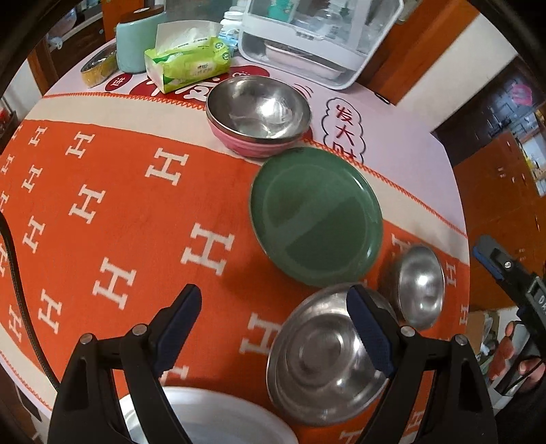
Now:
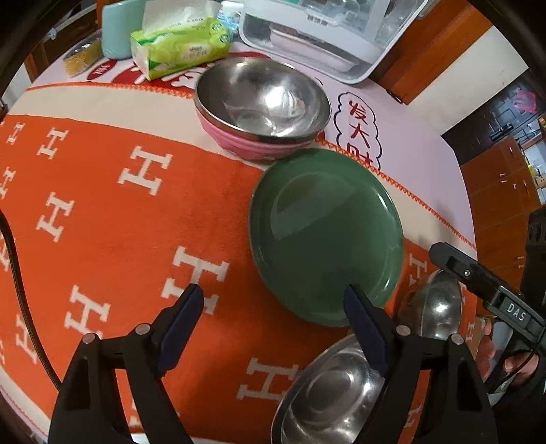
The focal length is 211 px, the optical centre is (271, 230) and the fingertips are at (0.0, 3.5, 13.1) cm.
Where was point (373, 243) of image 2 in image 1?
[354, 222]
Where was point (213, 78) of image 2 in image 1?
[219, 94]
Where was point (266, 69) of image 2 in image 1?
[261, 85]
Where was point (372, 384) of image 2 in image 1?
[361, 348]
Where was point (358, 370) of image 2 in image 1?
[347, 333]
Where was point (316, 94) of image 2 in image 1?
[300, 103]
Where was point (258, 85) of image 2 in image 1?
[255, 98]
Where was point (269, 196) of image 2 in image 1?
[265, 185]
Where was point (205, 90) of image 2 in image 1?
[214, 104]
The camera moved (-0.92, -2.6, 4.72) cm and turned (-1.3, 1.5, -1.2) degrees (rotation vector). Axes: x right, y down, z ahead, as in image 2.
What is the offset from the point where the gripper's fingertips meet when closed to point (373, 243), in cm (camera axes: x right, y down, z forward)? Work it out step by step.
Match in image 1: (354, 222)
Lens distortion: too large to triangulate
Depth by eye ~ 20.0 cm
Right of the camera ~ 10.5 cm
Down from the camera ~ 1.3 cm
Offset = (right, down, depth) - fingertips = (10.5, 1.3, 20.0) - (0.0, 3.5, 13.1) = (10.5, -2.2, 6.9) cm
Between the fingers? no
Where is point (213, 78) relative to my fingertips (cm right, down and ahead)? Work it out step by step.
Match in image 1: (219, 94)
Lens distortion: too large to triangulate
Depth by eye ~ 14.5 cm
Right of the camera ~ -5.2 cm
Down from the camera ~ -13.5 cm
Offset = (right, down, depth) - fingertips = (-5.2, -13.5, 14.5) - (0.0, 3.5, 13.1) = (-5.2, -17.0, 1.4) cm
Between the fingers? no
